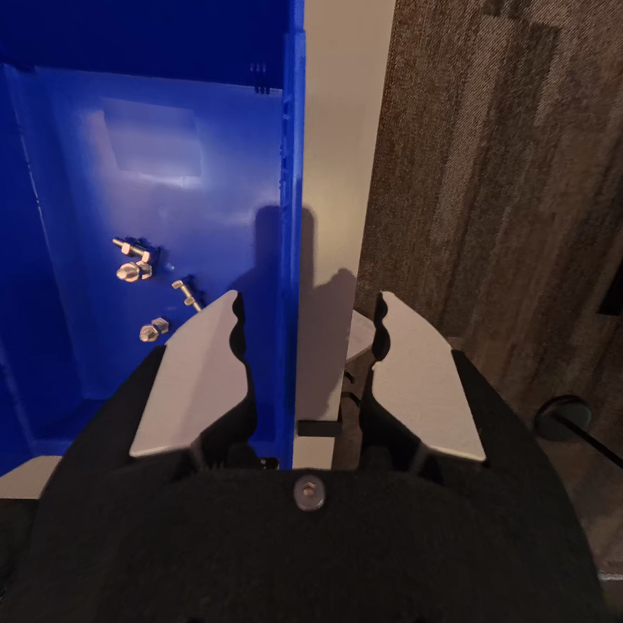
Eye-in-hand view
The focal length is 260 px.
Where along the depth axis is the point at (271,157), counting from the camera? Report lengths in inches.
7.7 inches
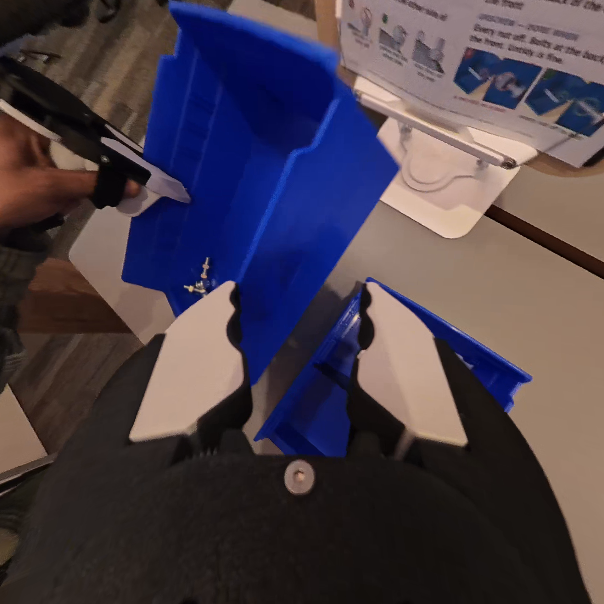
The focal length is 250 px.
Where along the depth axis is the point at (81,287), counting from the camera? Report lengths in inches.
30.5 inches
